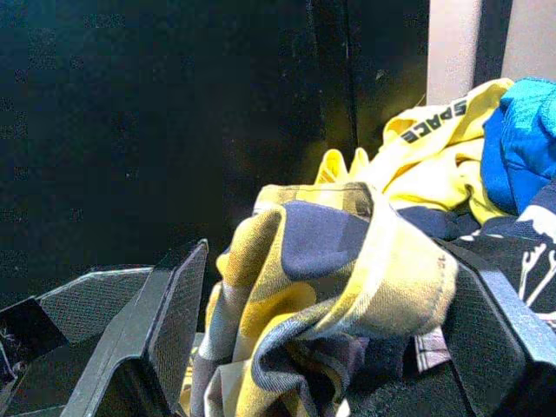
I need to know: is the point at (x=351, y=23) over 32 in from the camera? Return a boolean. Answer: false
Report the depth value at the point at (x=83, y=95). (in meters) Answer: 0.281 m
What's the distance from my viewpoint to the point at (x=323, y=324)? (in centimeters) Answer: 7.8 cm
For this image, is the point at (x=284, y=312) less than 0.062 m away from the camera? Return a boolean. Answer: false
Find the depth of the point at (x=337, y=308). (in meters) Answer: 0.076 m
